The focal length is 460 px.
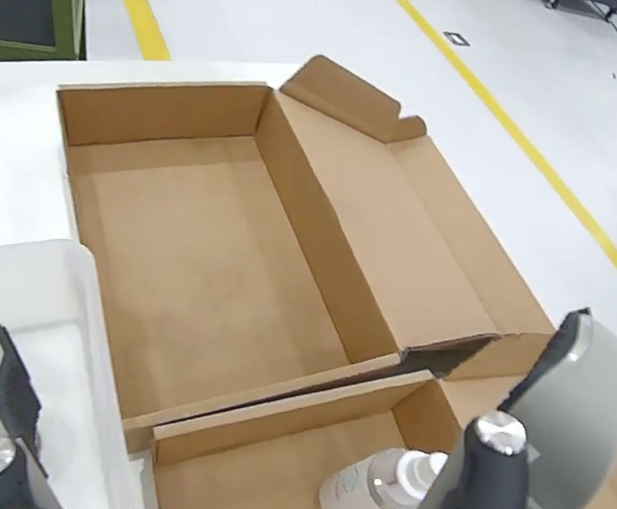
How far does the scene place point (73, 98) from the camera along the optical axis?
16.66 inches

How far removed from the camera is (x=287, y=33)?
6.496 feet

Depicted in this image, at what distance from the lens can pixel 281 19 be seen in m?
2.043

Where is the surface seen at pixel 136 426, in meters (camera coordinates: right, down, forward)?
(-0.106, 0.105, 0.264)

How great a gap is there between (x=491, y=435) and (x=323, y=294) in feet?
1.171

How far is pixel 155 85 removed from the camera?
0.452 metres

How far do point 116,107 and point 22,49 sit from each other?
456mm

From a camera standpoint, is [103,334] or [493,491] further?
[103,334]

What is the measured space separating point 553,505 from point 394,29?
252.9 centimetres

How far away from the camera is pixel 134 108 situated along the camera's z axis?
1.500 ft

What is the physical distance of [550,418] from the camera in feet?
0.284

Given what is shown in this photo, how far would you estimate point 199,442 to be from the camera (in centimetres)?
29.5

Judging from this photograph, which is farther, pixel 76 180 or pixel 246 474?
pixel 76 180

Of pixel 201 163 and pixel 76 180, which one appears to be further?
pixel 201 163

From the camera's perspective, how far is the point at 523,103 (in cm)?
228.6

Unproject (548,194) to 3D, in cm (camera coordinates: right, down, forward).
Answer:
(92.0, -22.8, 186.8)

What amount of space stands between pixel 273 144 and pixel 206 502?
0.356m

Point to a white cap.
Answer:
(421,473)
